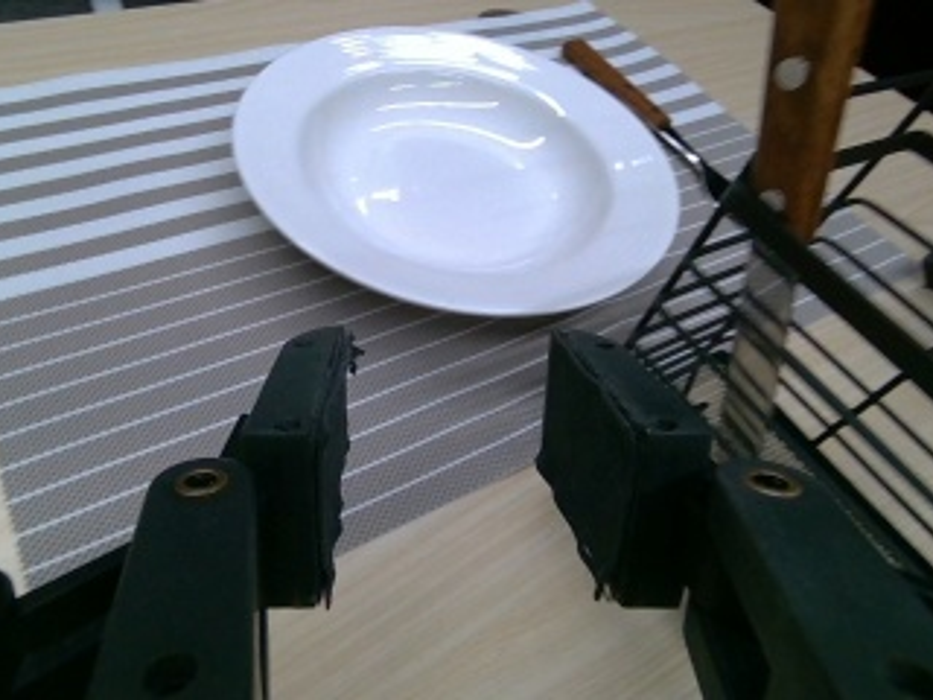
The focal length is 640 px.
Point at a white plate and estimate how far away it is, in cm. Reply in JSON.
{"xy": [453, 170], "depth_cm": 32.9}
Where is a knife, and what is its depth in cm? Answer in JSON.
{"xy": [788, 167], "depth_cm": 13.1}
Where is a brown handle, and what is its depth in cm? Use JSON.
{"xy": [820, 36], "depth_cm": 11.5}
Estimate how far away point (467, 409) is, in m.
0.25
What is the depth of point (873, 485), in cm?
25.7
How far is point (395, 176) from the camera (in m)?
0.32
